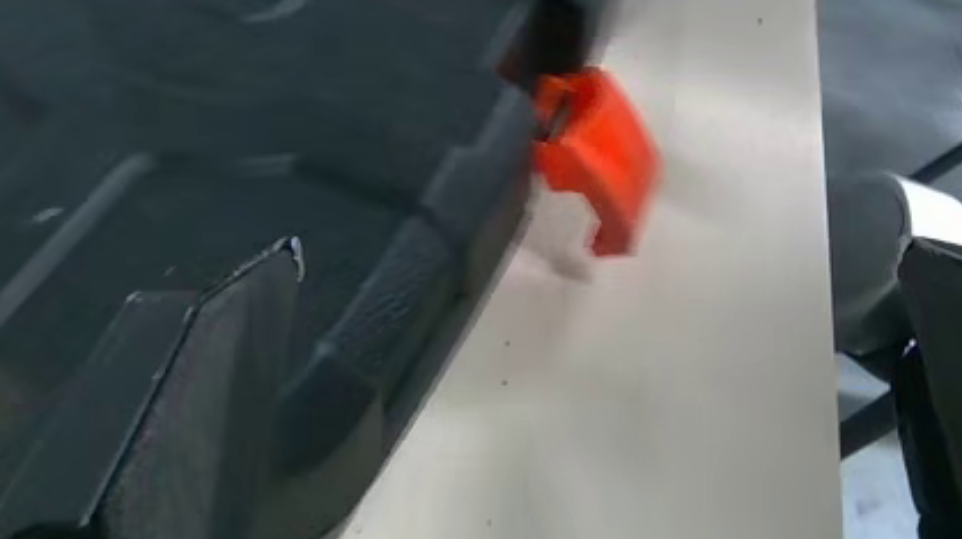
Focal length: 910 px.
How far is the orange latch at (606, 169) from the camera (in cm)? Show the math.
Real span ≈ 3.9 cm
Edges: (545, 77), (640, 220)
Span in the image = √((640 − 545)² + (220 − 77)²) = 172 px
Depth = focal length × real span / span in the image = 910 × 3.9 / 172 = 20.6 cm
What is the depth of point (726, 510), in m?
0.199
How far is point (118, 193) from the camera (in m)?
0.154
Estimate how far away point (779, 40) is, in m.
0.300
